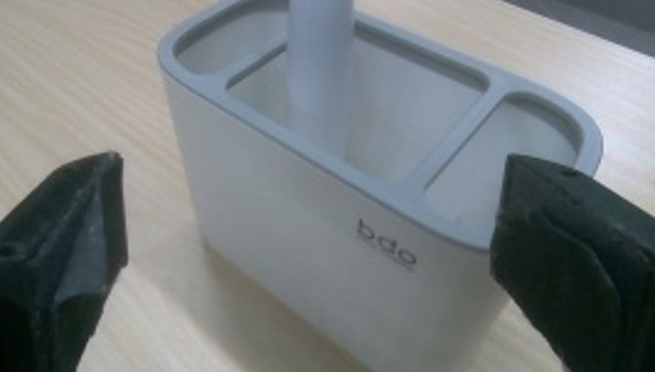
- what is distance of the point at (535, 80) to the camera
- 38.1cm
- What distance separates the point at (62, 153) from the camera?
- 30.1cm
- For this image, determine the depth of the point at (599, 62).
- 39.8cm
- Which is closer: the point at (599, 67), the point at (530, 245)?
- the point at (530, 245)
